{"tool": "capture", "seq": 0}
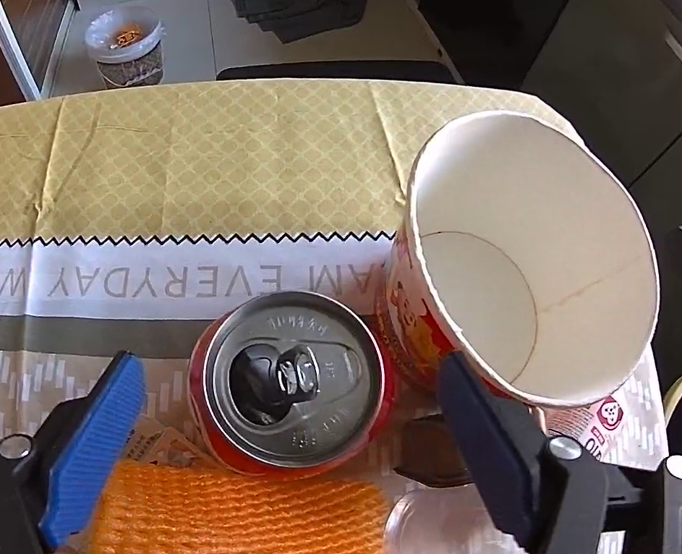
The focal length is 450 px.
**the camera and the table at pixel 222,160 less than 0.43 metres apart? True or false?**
true

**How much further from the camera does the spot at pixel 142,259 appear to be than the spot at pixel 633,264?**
0.064 metres

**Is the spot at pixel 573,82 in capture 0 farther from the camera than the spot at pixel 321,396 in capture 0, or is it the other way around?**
the spot at pixel 573,82 in capture 0

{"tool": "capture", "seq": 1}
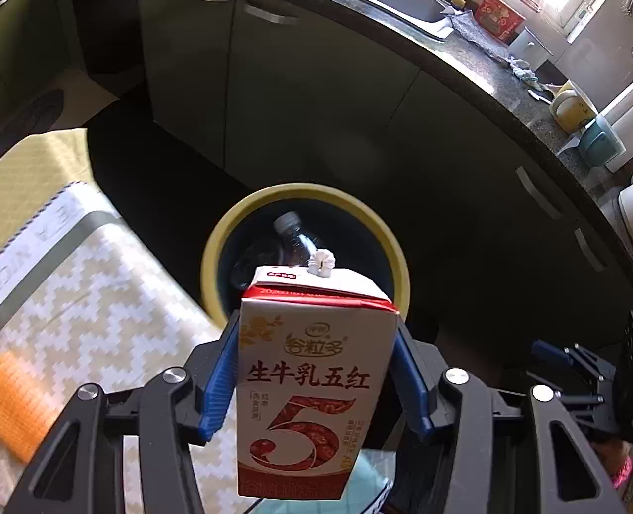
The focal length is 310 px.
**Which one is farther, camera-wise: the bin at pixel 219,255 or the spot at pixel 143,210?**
the spot at pixel 143,210

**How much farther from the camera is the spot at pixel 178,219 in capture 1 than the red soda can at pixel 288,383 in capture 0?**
0.810 metres

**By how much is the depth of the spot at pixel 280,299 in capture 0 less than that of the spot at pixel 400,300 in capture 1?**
0.201 metres

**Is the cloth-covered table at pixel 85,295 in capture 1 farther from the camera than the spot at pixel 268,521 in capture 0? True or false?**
true

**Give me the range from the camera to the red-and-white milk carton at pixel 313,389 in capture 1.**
0.099 metres

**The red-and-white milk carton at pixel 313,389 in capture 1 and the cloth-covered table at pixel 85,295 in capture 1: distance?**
0.229 metres

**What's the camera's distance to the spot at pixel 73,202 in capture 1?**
0.231 metres

